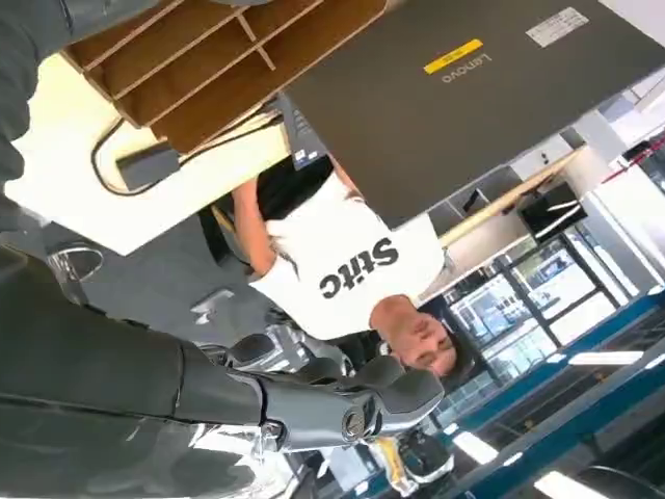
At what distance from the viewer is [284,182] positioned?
101.1 centimetres

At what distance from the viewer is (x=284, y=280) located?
1.042m

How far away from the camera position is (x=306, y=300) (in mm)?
1075

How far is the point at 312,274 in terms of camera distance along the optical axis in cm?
106.2

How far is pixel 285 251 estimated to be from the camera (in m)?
1.037

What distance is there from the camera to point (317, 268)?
1061 mm

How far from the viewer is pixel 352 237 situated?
106.8cm
